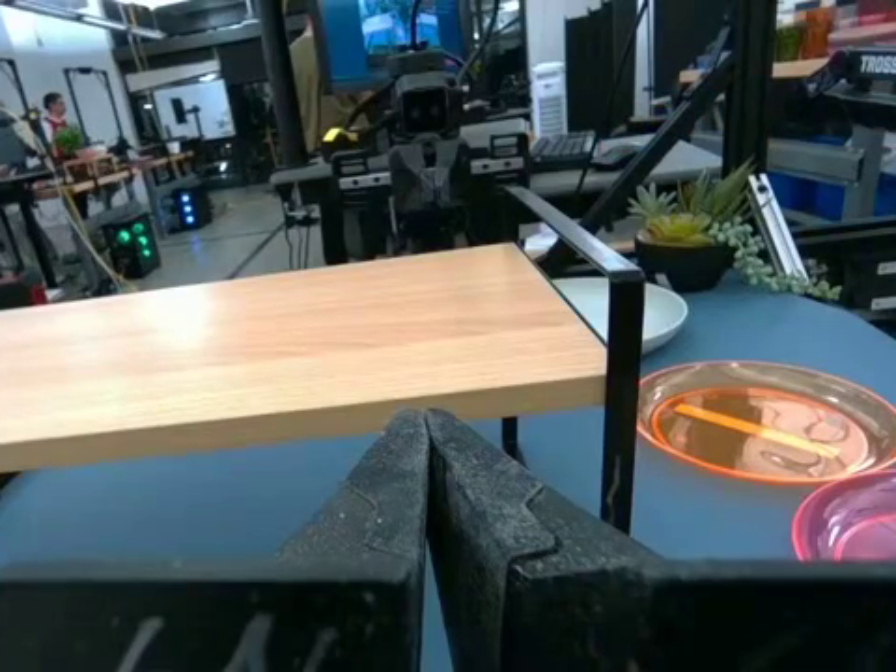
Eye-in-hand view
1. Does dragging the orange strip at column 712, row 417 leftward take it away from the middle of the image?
no
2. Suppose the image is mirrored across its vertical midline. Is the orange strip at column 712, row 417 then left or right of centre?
left
